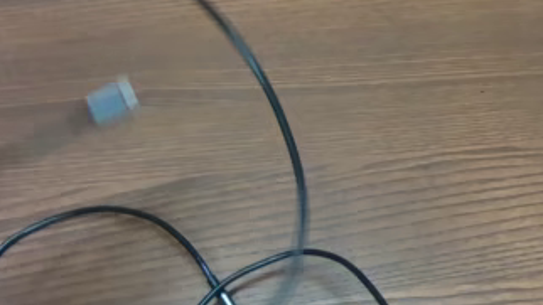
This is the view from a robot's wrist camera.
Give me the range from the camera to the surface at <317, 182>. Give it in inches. 18 in.
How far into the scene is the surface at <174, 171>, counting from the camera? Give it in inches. 18 in.
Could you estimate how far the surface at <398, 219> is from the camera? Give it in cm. 42 cm.
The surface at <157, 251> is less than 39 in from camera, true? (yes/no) Yes.
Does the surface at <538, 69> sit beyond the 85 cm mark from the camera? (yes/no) No.
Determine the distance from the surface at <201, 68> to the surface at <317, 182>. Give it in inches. 7 in.
